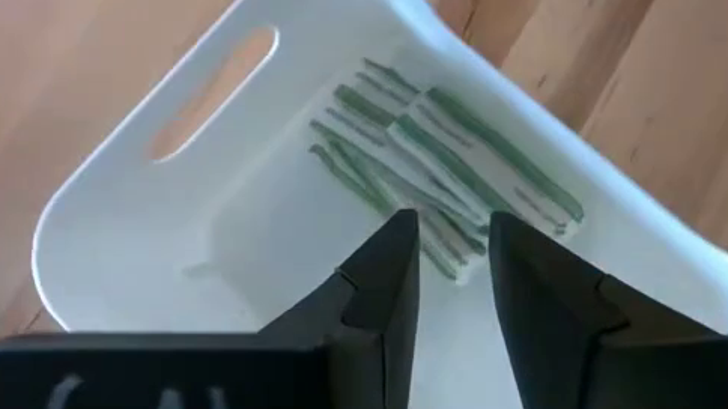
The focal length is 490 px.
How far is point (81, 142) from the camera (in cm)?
22.1
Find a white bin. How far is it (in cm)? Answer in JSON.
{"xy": [188, 242], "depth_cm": 20.4}
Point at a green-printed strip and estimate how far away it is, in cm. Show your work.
Position in the image: (445, 101)
Opposite edges: (431, 88), (582, 214)
Apparent span = √((582 - 431)² + (214 - 88)²) = 197 px
Physical span ≈ 8.0 cm
Distance from the camera = focal length · physical span / apparent span = 490 · 8.0 / 197 = 19.9 cm
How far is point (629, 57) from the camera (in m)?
0.22
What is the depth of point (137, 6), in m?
0.23
